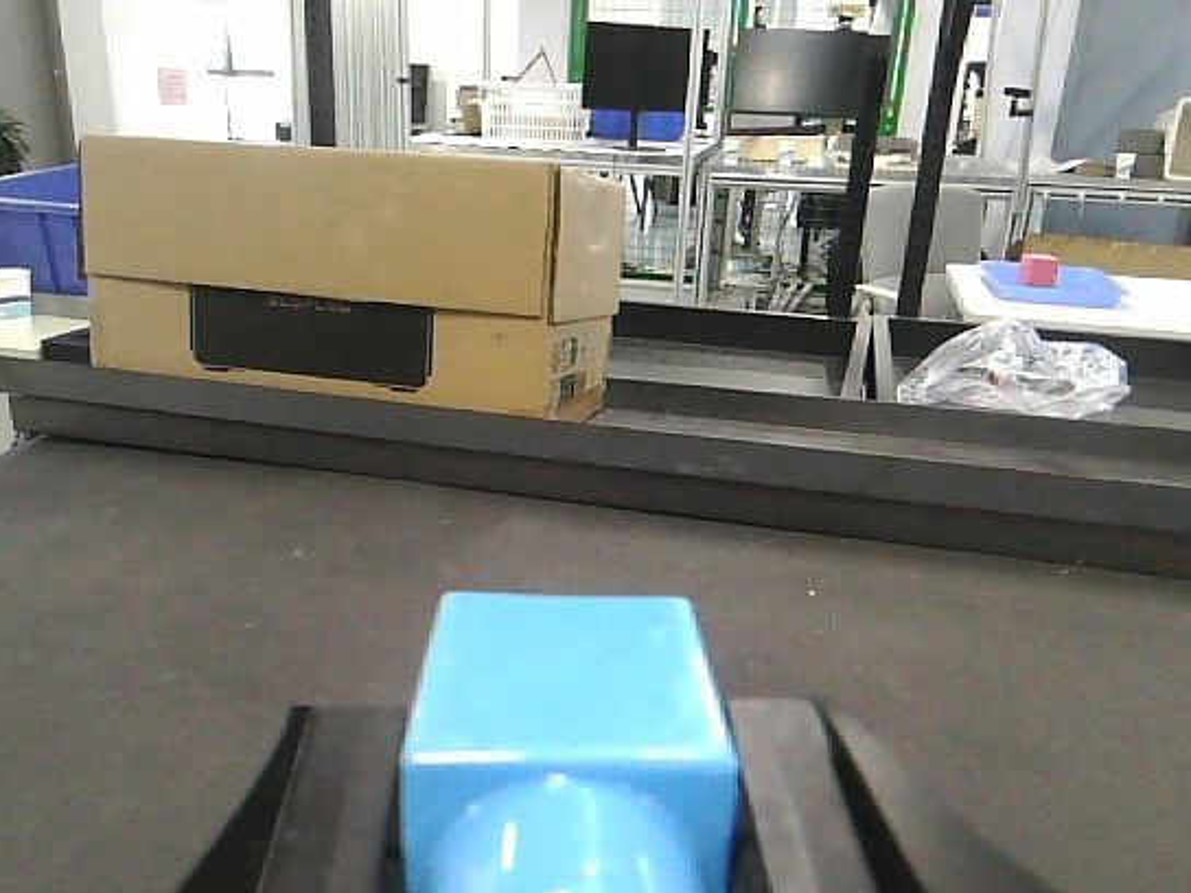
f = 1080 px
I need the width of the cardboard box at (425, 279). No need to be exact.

0.2 m

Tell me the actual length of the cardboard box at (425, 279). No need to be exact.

0.5 m

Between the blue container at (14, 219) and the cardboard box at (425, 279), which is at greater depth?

the blue container

